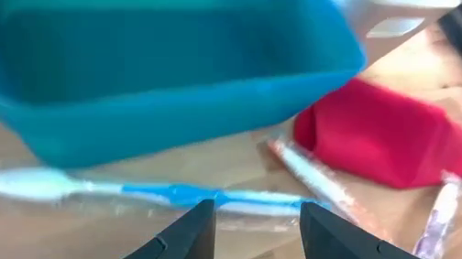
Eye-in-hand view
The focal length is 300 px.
From the wrist camera, does the blue toothbrush at pixel (154, 192) show up left or right of the gripper?
(a) right
(b) left
b
Is the blue toothbrush at pixel (154, 192) still farther away than 3.7 inches along the line the tool tip is pointing?
(a) Yes
(b) No
b
